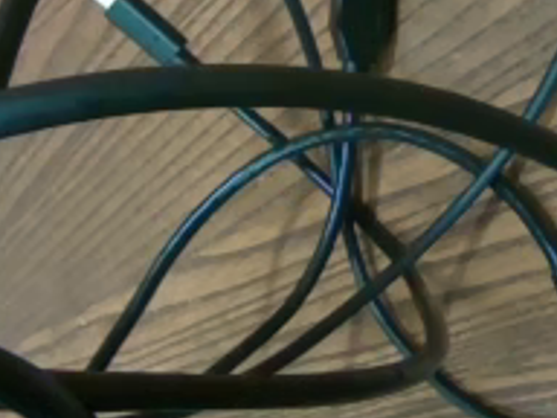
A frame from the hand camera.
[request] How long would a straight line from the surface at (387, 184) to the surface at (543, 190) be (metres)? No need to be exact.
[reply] roughly 0.06 metres
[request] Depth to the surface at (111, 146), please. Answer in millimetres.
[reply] roughly 398 millimetres
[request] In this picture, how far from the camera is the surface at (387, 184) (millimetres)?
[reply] roughly 278 millimetres
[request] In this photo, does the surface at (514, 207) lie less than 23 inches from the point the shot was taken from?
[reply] yes
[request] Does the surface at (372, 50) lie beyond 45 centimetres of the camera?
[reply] no
